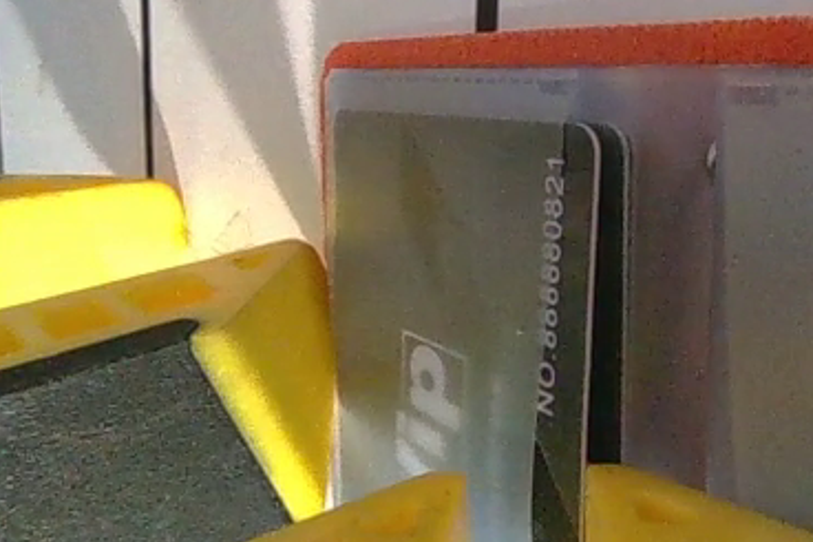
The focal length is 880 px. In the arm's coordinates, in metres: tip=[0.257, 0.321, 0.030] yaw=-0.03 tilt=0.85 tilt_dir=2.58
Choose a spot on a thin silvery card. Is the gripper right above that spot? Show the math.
Thin silvery card: pixel (460, 215)
Going straight down, the gripper lands at: (541, 505)
Offset right in the image ≈ -0.013 m
Offset up in the image ≈ 0.031 m
Image right, in the arm's axes = (cos(yaw), sin(yaw)) = (cos(-0.03), sin(-0.03)) = (1.000, -0.030)
Image up, in the arm's axes = (-sin(yaw), cos(yaw)) = (0.030, 1.000)
Move = offset right × image right + offset up × image up = -0.013 × (1.000, -0.030) + 0.031 × (0.030, 1.000) = (-0.012, 0.031) m
Target = tip + move = (0.257, 0.321) + (-0.012, 0.031) = (0.245, 0.352) m
Distance to move = √((-0.012)² + 0.031²) = 0.033 m
Lined up (within 0.02 m)? 0.033 ≥ 0.02, so no
